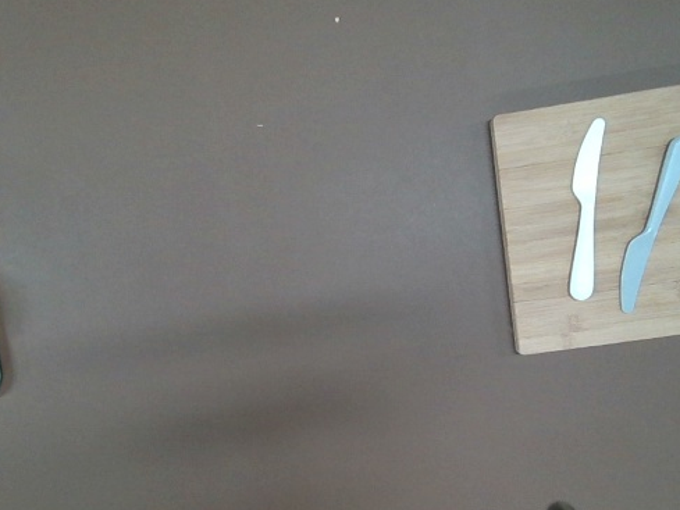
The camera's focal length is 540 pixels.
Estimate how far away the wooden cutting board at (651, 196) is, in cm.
52.2
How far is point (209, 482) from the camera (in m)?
0.60
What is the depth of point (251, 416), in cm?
58.6
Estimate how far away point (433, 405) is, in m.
0.57
